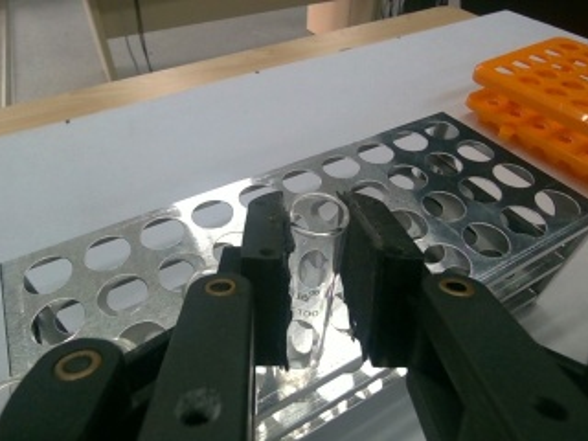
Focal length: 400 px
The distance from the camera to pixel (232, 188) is 19 centimetres.
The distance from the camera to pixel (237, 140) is 34 centimetres.
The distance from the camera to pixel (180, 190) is 29 centimetres.
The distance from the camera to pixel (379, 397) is 19 centimetres.
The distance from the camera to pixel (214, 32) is 213 centimetres.
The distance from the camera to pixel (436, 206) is 18 centimetres.
